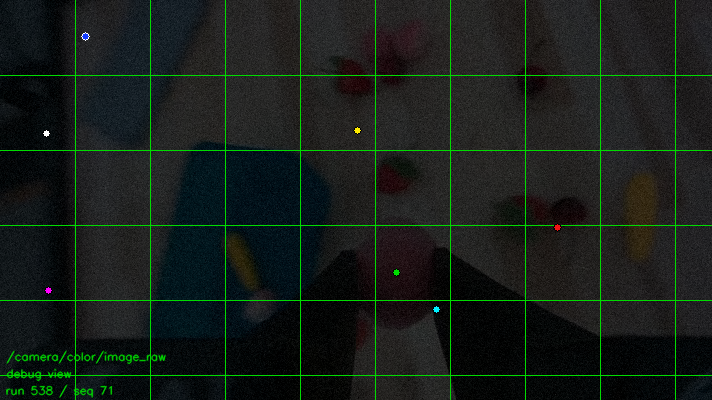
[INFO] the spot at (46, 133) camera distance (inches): 19
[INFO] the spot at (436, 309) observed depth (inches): 4
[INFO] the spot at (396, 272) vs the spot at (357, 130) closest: spot at (396, 272)
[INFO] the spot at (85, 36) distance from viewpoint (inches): 20
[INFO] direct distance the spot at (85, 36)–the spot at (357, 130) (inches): 18
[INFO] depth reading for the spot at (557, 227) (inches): 11
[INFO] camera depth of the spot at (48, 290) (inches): 17
